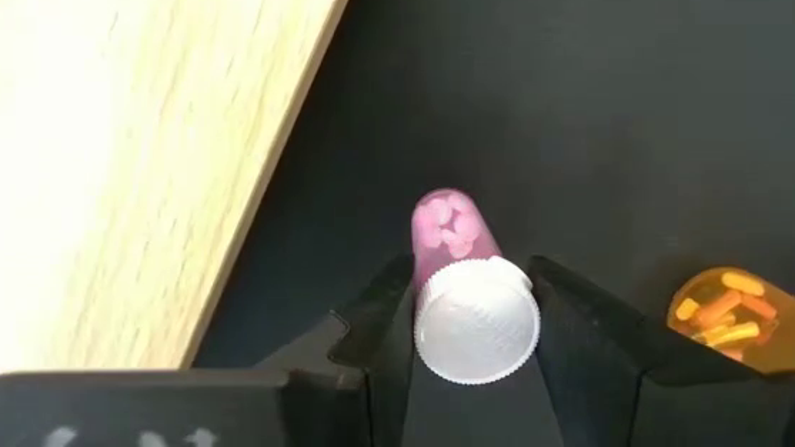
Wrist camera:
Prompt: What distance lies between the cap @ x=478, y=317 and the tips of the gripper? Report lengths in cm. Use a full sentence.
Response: The distance from the fingertips to the cap @ x=478, y=317 is 2.2 cm.

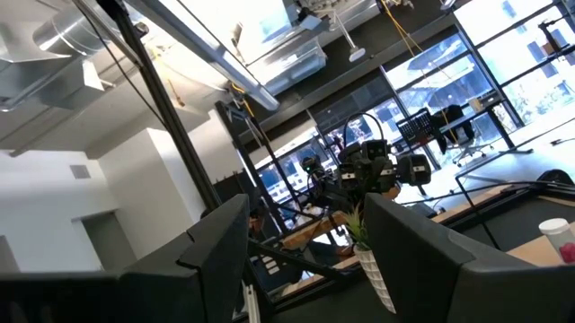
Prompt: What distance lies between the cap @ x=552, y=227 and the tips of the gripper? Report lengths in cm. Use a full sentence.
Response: The distance from the fingertips to the cap @ x=552, y=227 is 42.6 cm.

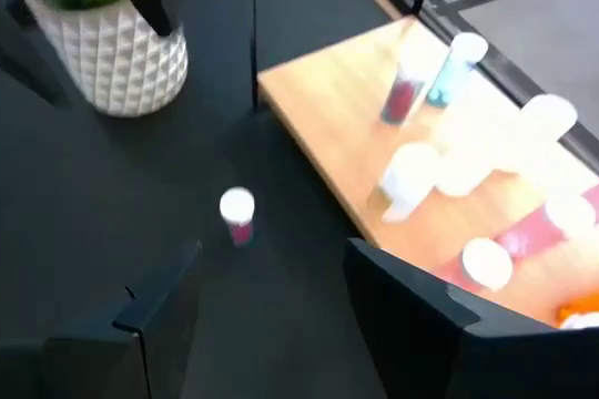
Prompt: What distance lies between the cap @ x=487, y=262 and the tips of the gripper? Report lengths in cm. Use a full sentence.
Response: The distance from the fingertips to the cap @ x=487, y=262 is 16.5 cm.

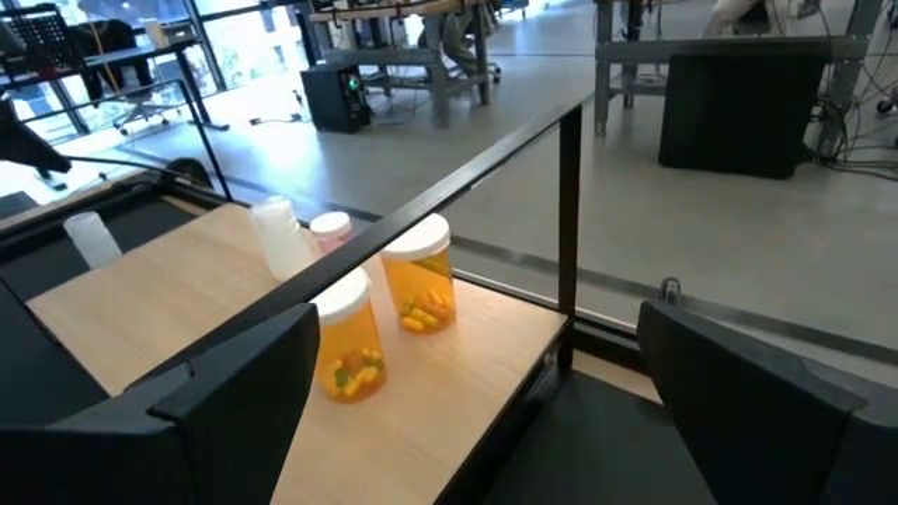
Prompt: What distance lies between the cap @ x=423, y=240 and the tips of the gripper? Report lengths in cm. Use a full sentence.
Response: The distance from the fingertips to the cap @ x=423, y=240 is 15.6 cm.

